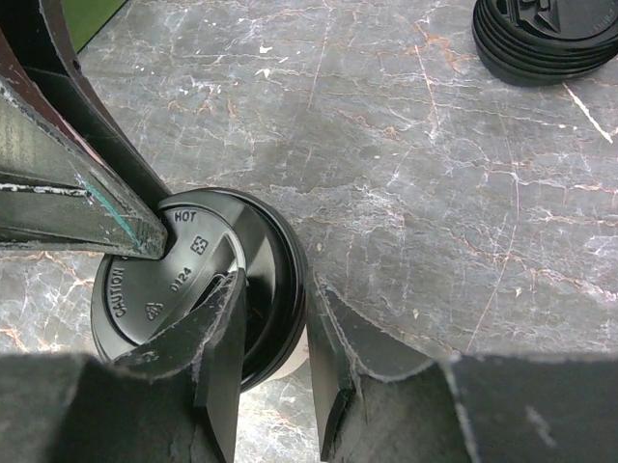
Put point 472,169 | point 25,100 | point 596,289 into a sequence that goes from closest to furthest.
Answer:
1. point 25,100
2. point 596,289
3. point 472,169

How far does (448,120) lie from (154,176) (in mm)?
202

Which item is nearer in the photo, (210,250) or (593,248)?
(210,250)

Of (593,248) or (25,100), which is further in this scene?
(593,248)

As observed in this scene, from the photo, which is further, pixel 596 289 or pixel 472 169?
pixel 472 169

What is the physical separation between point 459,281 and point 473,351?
4.1 centimetres

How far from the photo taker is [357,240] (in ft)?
0.90

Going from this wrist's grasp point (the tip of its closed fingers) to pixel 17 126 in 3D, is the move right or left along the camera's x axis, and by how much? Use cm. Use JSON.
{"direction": "left", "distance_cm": 8.9}

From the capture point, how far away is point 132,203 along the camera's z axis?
0.15 metres

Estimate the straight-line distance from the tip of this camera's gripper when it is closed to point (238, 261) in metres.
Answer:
0.02

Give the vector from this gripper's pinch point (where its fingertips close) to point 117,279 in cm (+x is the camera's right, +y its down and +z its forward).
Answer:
(-6.8, 0.3, 2.0)

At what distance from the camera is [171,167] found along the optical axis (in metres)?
0.33

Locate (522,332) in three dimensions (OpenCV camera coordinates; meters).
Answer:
(0.117, 0.056, 0.237)

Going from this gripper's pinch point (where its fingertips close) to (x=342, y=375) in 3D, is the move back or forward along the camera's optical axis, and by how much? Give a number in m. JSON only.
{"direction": "back", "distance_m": 0.080}

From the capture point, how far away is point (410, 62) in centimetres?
31.4

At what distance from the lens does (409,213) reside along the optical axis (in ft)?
0.90

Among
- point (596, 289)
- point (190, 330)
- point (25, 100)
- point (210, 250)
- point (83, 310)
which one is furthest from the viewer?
point (83, 310)

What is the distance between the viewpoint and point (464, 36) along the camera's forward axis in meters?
0.31

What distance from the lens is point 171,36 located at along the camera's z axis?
381 millimetres

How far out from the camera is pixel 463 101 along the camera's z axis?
29.3 centimetres

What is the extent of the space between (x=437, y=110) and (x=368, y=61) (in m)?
0.07

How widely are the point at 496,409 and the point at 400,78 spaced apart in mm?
310

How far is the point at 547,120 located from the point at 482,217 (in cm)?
7.9

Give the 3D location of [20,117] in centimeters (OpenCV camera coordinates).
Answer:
(-9.9, -3.9, 13.6)

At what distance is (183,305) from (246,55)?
262 mm

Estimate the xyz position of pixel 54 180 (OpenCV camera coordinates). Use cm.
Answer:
(-9.4, -1.9, 14.7)

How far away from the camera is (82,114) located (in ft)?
0.55
